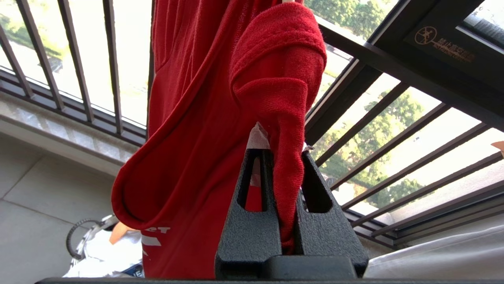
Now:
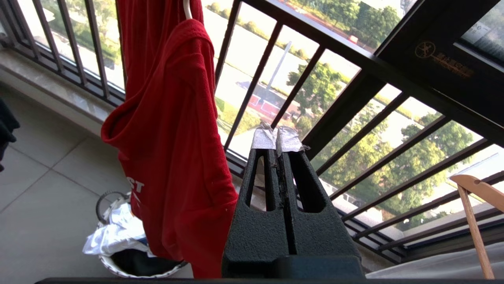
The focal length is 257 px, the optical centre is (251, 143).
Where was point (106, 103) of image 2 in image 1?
[62, 116]
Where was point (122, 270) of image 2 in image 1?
out of view
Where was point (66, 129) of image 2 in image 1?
[14, 150]
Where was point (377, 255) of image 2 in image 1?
[370, 241]
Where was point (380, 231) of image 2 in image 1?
[375, 219]
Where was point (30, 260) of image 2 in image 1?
out of view
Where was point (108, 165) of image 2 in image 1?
[73, 185]
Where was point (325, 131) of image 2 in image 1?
[315, 127]
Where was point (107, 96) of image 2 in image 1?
[61, 107]
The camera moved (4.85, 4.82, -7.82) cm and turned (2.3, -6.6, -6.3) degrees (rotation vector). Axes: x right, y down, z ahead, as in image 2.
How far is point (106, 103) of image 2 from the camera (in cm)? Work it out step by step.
Match in image 1: (62, 116)
Lens distortion: small
Without the rotation = (62, 116) rotated by (-2.3, 6.6, 6.3) degrees = (108, 110)
Disparity in y = 110 - 103 = 7 px, too small to triangulate
Estimated depth ≈ 119.9 cm
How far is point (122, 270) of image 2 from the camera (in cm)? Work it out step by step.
Match in image 1: out of view, so can't triangulate
Estimated depth ≈ 91.7 cm
